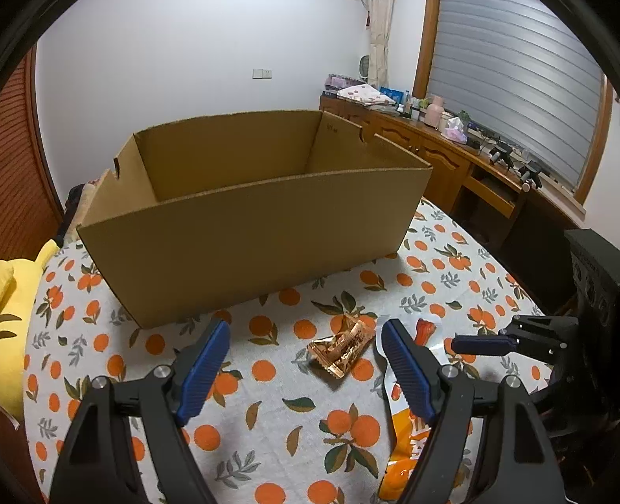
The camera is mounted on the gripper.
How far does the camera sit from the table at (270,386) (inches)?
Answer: 6.5 in
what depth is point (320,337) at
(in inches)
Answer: 8.0 in
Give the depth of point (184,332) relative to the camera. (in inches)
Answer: 7.3 in
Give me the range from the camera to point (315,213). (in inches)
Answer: 7.2 in
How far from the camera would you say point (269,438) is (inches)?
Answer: 5.2 in
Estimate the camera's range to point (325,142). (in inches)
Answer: 14.2 in
